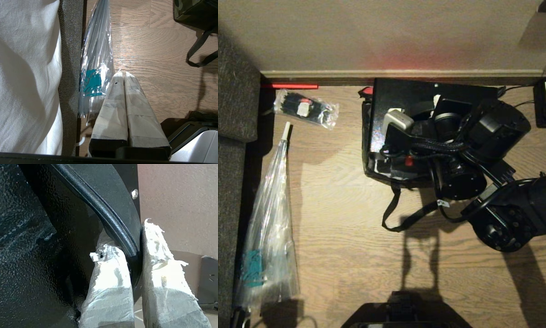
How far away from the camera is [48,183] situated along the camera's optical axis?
4.53 inches

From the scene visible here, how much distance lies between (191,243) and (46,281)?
0.340 meters

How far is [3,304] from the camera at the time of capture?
0.113 meters

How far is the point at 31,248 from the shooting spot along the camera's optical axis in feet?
0.387

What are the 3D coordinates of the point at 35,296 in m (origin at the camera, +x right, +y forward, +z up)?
(-0.044, 0.127, -0.030)

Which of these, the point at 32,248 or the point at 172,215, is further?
the point at 172,215

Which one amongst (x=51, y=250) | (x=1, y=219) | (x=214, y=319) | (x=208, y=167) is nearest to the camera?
(x=1, y=219)

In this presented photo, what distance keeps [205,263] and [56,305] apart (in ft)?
1.168

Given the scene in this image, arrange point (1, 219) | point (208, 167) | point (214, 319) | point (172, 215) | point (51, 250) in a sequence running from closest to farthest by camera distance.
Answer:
point (1, 219) < point (51, 250) < point (208, 167) < point (172, 215) < point (214, 319)

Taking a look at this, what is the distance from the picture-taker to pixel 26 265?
0.118m

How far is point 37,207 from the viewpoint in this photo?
114 millimetres

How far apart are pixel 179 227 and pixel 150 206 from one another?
69mm

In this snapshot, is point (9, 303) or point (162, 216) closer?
point (9, 303)

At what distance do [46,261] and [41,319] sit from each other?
38 mm

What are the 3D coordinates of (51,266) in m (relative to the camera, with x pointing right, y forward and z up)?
(-0.035, 0.131, -0.013)

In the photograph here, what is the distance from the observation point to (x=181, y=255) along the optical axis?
43.9 cm

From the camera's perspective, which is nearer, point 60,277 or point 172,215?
point 60,277

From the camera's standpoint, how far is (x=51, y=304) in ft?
0.450

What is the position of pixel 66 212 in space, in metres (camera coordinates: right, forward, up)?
(-0.026, 0.130, 0.021)

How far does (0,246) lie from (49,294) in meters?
0.045

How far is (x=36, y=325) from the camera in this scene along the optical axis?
132mm

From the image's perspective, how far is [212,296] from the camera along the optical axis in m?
0.461
